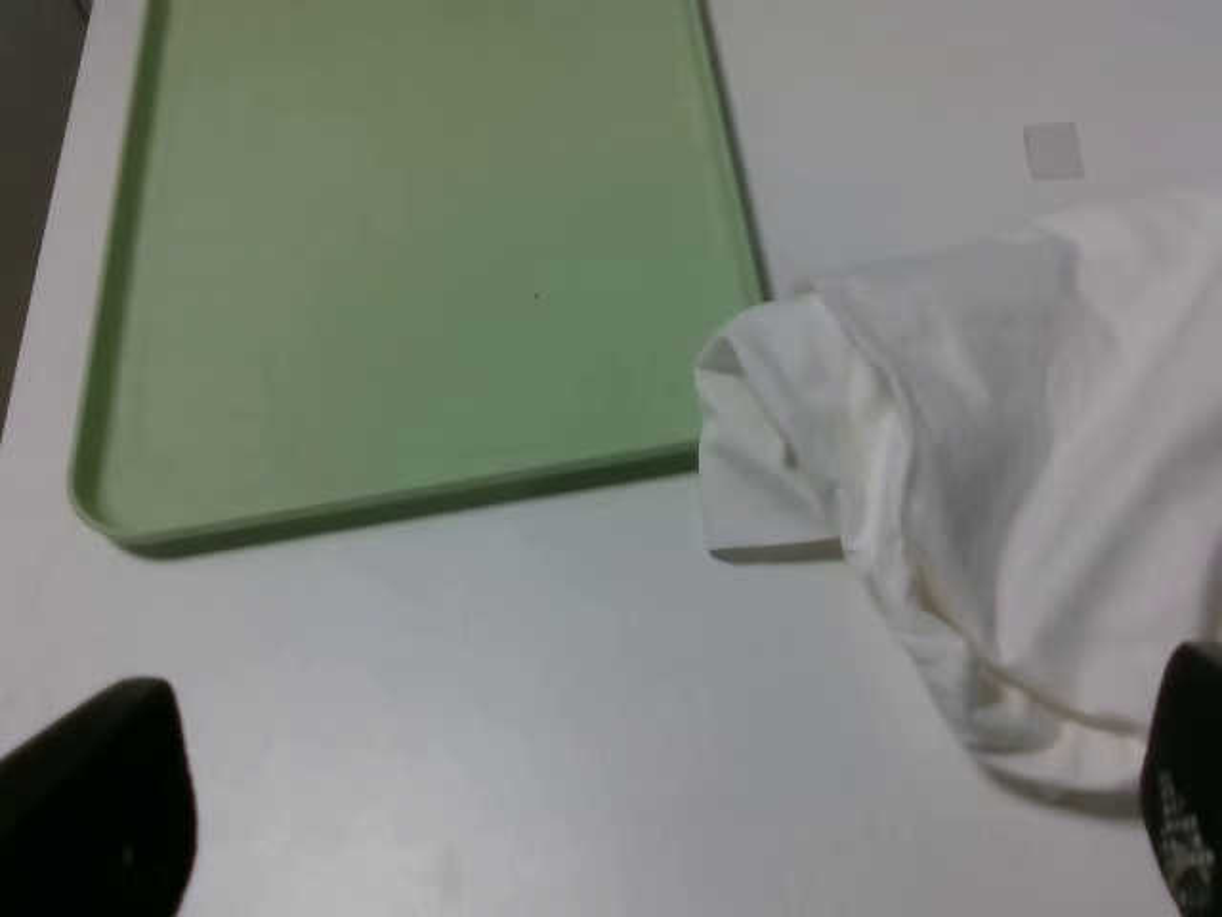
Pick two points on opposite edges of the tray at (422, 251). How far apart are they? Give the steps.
True size ~ 22.7 cm
Edge pixels: (104, 277), (764, 277)
Apparent size = 764 - 104 = 660 px
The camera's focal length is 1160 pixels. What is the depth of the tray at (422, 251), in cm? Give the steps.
Distance from the camera = focal length * true size / apparent size = 1160 * 22.7 / 660 = 39.9 cm
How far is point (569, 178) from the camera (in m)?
0.42
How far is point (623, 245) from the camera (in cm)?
39.7
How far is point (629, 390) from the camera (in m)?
0.36
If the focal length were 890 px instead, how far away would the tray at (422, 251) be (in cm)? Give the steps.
Distance from the camera = focal length * true size / apparent size = 890 * 22.7 / 660 = 30.6 cm
